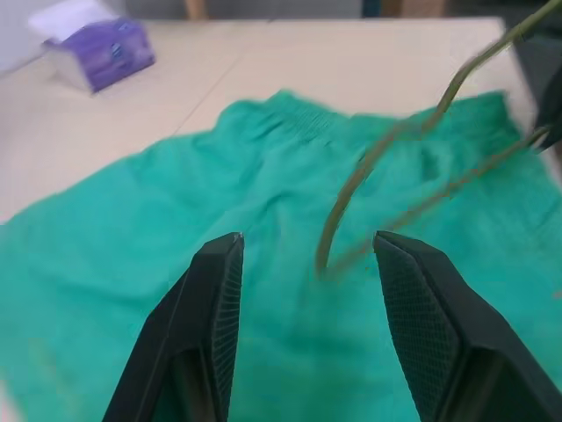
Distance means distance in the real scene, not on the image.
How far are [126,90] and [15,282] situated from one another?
0.34m

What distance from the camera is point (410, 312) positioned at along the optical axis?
0.08 meters

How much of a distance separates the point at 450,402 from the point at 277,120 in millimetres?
307

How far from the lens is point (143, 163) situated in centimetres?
33.4

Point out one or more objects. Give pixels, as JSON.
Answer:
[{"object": "hanger", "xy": [330, 224]}]

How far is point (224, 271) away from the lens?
0.08 m

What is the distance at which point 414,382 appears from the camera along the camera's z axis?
0.08 m

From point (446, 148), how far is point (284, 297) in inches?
8.02

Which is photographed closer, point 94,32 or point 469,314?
point 469,314

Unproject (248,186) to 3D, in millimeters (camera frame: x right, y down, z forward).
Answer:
(-28, -23, 294)

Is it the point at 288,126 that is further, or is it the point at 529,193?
the point at 288,126

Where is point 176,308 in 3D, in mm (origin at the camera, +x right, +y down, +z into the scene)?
(-21, 18, 68)

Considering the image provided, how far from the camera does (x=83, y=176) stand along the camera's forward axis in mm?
352

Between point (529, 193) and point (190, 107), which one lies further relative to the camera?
point (190, 107)

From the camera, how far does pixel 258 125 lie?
34.2cm

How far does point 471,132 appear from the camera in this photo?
1.007 feet

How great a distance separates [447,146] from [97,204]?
0.31 m

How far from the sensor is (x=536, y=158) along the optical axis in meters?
0.28
